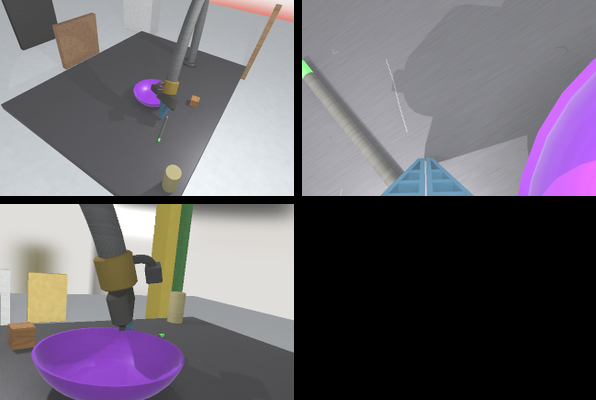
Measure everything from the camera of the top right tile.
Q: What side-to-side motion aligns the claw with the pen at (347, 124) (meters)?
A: To line the gripper up with the pen at (347, 124), it needs to move 0.048m to the left.
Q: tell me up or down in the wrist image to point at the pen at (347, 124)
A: To face the pen at (347, 124) head-on, the arm should shift in its camera frame up.
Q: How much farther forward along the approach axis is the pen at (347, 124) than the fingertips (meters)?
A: For the fingertips to be even with the pen at (347, 124), the arm must advance 0.016m.
